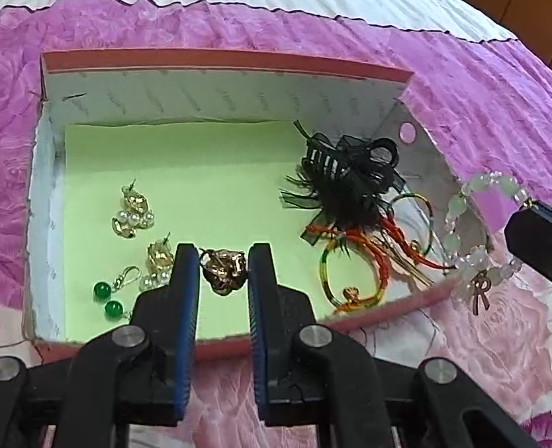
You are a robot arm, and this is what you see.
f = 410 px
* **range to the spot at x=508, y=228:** 14cm
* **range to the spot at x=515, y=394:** 23cm
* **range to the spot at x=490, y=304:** 28cm
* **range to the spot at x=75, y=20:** 36cm
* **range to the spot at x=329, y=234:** 28cm
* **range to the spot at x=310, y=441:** 19cm
